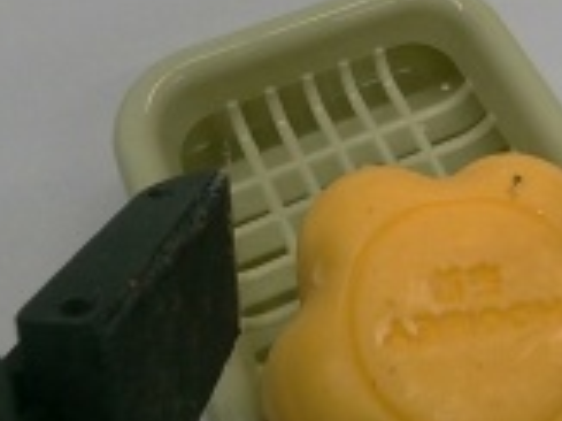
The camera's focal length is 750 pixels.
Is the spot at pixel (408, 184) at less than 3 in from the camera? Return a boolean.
false
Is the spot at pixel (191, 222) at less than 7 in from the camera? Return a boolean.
true
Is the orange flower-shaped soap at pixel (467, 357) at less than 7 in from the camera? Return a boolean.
true
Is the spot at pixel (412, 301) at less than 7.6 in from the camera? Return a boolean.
true
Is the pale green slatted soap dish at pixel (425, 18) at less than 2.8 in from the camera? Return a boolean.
false
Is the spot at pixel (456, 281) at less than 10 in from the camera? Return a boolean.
true
